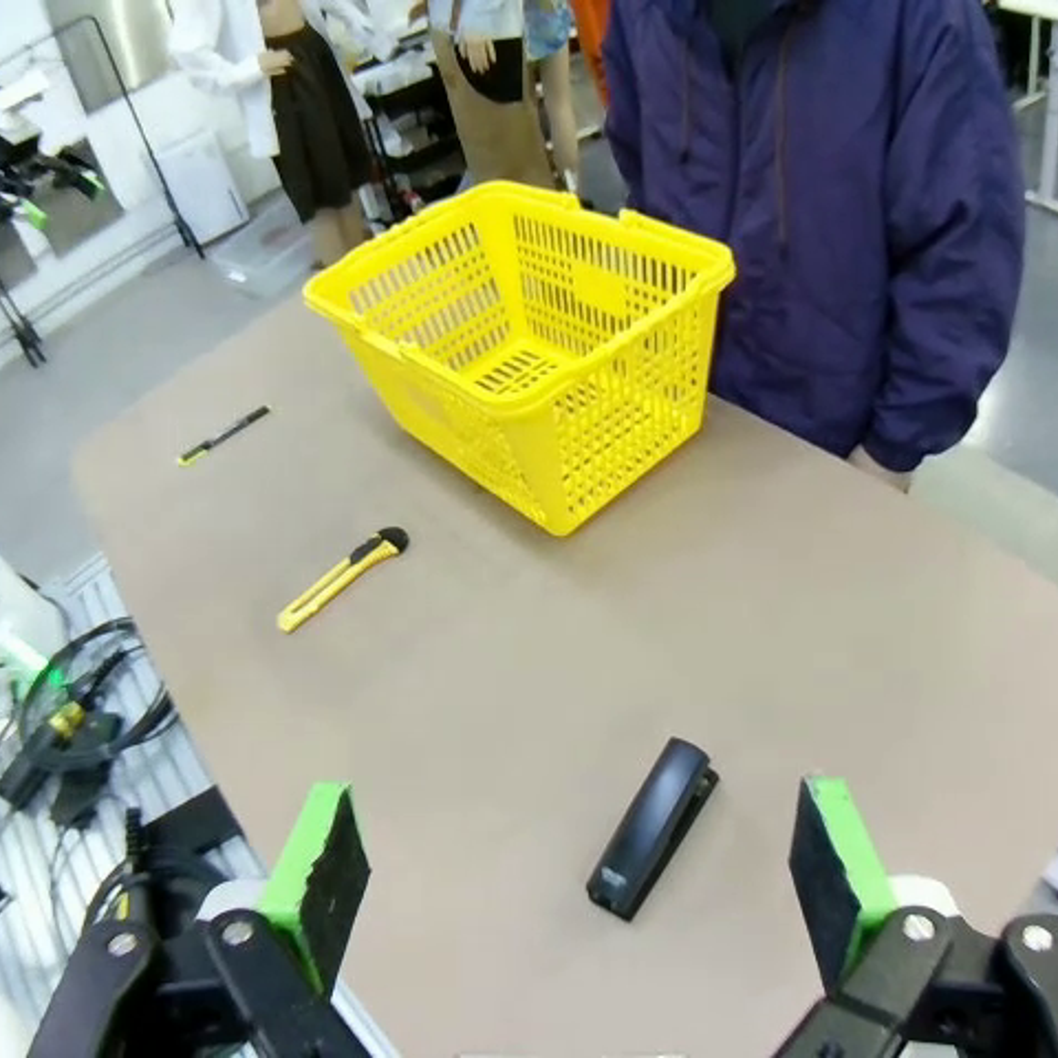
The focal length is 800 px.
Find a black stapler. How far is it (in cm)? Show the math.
Location: (682, 781)
Endpoints: (604, 906), (700, 750)
Size in the image = √((700 - 604)² + (906 - 750)²) = 183 px
Actual size ≈ 11.5 cm
Depth = focal length × actual size / size in the image = 800 × 11.5 / 183 = 50.3 cm
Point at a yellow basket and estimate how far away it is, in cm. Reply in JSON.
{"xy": [530, 329], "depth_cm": 90.0}
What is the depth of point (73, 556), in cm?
229.7
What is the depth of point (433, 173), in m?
3.14
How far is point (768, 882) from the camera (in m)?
0.48
